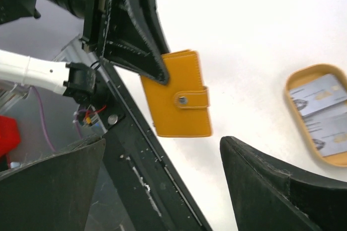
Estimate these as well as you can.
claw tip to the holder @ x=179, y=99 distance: 10.3 cm.
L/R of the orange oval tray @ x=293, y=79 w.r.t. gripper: Right.
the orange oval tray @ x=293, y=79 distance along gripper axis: 24.6 cm.
